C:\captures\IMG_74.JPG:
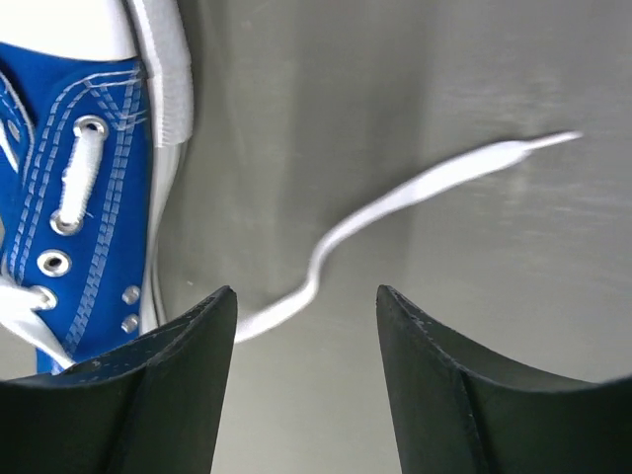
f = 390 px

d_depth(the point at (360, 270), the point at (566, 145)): 4 centimetres
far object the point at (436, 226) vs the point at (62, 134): The point at (436, 226)
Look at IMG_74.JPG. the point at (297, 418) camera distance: 24 centimetres
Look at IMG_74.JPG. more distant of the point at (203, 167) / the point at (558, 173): The point at (203, 167)
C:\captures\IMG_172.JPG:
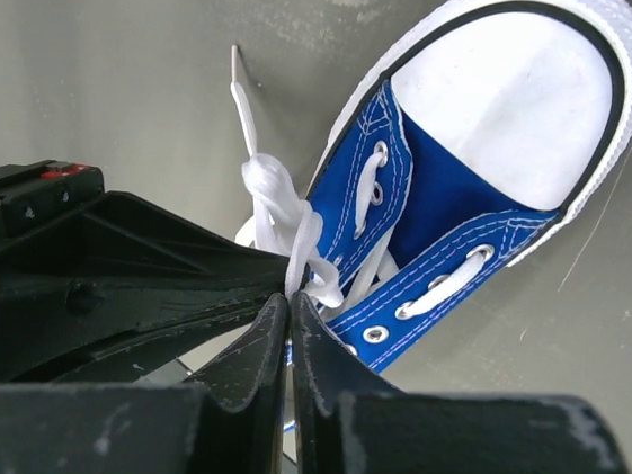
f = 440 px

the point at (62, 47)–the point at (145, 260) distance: 24 centimetres
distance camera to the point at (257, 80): 23 centimetres
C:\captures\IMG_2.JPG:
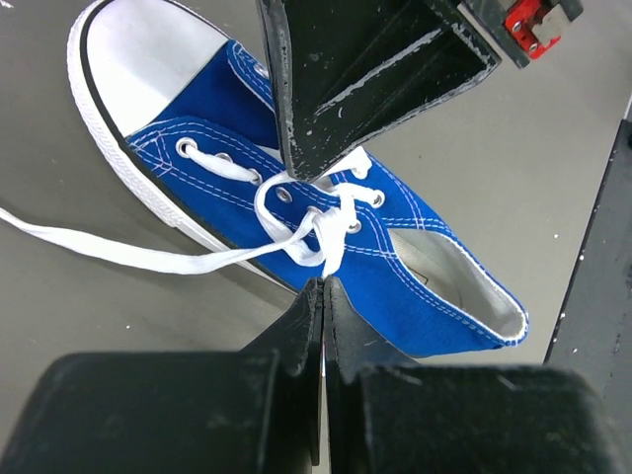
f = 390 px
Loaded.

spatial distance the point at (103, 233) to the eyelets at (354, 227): 12 centimetres
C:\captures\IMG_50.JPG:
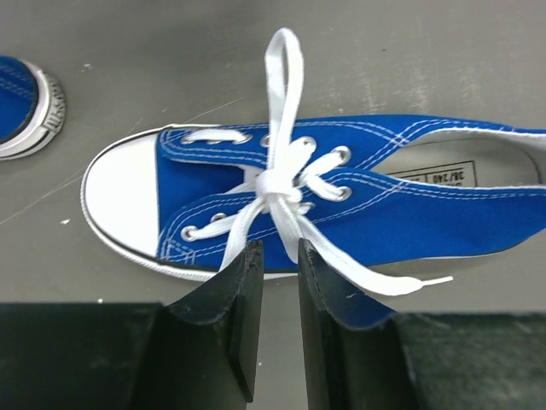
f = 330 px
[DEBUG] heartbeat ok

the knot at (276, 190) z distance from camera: 13 centimetres
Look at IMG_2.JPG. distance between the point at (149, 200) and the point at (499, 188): 25 centimetres
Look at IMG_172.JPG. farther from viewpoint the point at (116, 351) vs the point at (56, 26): The point at (56, 26)
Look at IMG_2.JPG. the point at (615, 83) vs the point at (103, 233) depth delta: 17 centimetres
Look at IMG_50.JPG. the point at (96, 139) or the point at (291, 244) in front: The point at (291, 244)
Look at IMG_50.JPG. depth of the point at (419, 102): 20 centimetres
